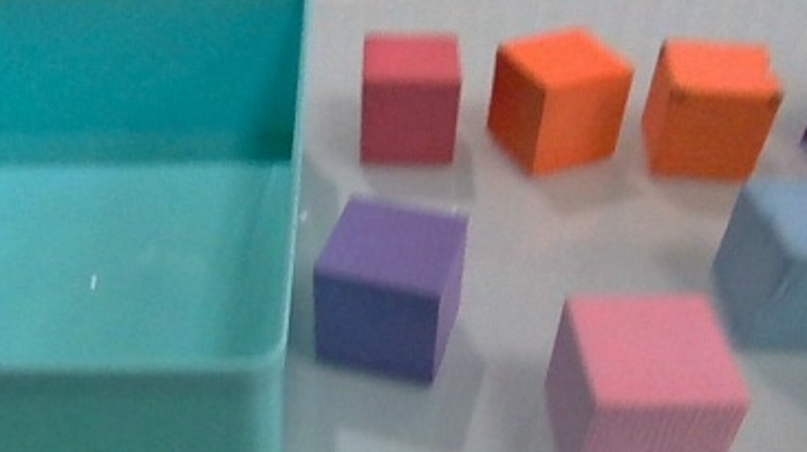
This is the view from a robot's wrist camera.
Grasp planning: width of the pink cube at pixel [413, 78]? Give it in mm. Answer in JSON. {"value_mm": 57}
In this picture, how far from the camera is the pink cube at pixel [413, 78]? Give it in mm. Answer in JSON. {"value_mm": 512}
